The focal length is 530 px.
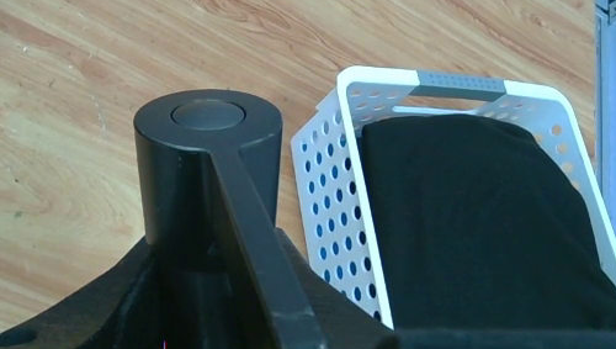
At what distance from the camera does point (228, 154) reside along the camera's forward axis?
93 mm

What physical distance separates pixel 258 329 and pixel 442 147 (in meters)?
0.31

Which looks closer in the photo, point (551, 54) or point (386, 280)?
point (386, 280)

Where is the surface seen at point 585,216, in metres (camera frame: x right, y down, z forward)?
(0.185, 0.028, 0.381)

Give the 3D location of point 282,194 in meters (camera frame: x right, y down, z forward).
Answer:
(-0.019, 0.014, 0.371)

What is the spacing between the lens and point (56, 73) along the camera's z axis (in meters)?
0.32

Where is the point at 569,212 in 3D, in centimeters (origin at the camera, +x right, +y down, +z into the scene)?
(17.3, 2.5, 37.7)

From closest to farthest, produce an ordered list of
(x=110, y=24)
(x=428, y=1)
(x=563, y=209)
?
(x=110, y=24) → (x=563, y=209) → (x=428, y=1)

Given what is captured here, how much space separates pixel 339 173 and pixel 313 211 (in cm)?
4.4

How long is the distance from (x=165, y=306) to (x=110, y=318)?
1.21 inches

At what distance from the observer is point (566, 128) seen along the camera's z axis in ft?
1.38

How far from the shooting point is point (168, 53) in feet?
1.20

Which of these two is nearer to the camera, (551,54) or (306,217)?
(306,217)

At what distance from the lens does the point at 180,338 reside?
0.373ft

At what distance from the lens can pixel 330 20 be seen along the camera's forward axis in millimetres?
451

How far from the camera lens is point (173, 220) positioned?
0.333 feet

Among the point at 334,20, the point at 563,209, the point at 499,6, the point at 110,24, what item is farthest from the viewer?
the point at 499,6

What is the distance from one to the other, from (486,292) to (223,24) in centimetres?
25.9

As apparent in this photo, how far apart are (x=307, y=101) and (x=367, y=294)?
0.553ft

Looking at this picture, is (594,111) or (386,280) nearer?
(386,280)

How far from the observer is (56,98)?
0.32 metres

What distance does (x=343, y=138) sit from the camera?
323 millimetres

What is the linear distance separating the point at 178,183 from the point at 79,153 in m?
0.25
